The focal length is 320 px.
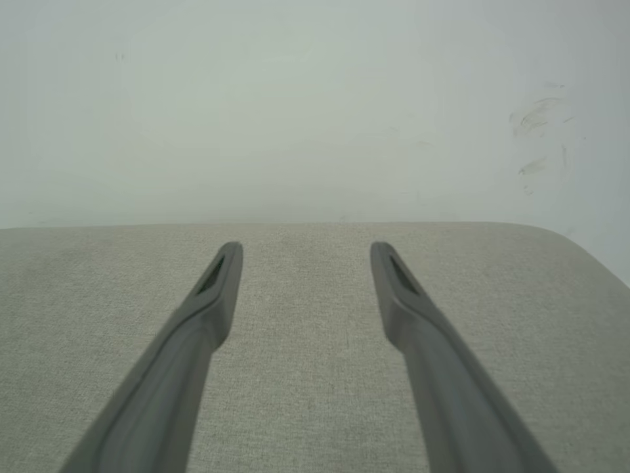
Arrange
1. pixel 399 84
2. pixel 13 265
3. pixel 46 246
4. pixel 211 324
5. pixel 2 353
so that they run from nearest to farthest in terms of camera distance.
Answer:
1. pixel 211 324
2. pixel 2 353
3. pixel 13 265
4. pixel 46 246
5. pixel 399 84

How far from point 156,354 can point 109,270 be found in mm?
390

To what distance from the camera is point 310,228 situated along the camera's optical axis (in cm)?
48.2

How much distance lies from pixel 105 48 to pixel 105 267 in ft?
1.394

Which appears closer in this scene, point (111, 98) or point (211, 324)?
point (211, 324)

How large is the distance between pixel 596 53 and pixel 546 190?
9.50 inches

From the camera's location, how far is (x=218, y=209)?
704mm

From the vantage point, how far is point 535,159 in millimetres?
606

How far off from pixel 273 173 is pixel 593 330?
1.771ft

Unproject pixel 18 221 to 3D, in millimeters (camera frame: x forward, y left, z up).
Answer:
(759, 757, 39)

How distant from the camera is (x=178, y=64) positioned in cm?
55.7

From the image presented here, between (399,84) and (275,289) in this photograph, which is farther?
(399,84)

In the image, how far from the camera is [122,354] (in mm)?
278

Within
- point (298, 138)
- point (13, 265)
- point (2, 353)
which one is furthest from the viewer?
point (298, 138)

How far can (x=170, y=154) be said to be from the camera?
2.113 feet

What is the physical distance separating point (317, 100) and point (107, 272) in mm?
437

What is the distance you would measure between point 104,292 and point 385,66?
0.540 metres

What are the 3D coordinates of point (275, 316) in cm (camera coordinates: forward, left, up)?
(31.2, 3.9, -7.8)

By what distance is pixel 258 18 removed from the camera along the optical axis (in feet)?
1.692

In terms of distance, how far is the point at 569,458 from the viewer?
207 millimetres

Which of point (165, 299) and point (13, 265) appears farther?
point (13, 265)

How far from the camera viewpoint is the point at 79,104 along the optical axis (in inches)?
23.72

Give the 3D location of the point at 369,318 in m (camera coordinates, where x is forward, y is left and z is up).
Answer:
(0.309, -0.051, -0.078)
